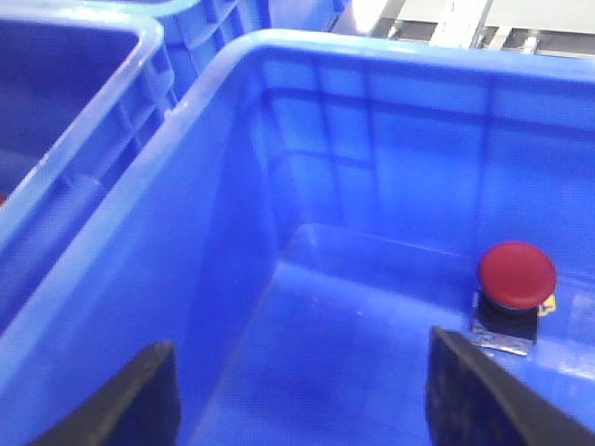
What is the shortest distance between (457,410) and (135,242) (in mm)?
178

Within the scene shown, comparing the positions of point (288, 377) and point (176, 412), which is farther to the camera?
point (288, 377)

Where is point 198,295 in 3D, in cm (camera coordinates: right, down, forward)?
(-5.3, 3.9, 30.1)

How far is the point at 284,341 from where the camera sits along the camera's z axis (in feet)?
1.162

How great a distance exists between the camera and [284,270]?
0.387 meters

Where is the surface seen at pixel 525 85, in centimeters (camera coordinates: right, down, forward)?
(10.1, -6.1, 25.0)

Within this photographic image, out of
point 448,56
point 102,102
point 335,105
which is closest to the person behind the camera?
point 448,56

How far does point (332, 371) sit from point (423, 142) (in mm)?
146

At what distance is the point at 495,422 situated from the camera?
0.272ft

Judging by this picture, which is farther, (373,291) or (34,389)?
(373,291)

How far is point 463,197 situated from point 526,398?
0.247m

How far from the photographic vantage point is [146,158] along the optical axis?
25.5 cm

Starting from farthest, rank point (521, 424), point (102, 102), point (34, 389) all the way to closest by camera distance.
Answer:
point (102, 102), point (34, 389), point (521, 424)

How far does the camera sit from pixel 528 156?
0.920 feet

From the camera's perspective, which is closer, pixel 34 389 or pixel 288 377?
pixel 34 389

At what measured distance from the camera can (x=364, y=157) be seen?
1.079 feet

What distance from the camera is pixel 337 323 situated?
14.01 inches

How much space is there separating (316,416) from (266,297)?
0.088 meters

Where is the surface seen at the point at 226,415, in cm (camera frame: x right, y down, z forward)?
(-4.2, 11.4, 32.9)

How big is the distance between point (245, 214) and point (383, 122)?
0.320ft

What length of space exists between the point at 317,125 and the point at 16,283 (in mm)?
177

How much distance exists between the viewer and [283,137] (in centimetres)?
33.9

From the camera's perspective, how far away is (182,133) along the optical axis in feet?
0.863
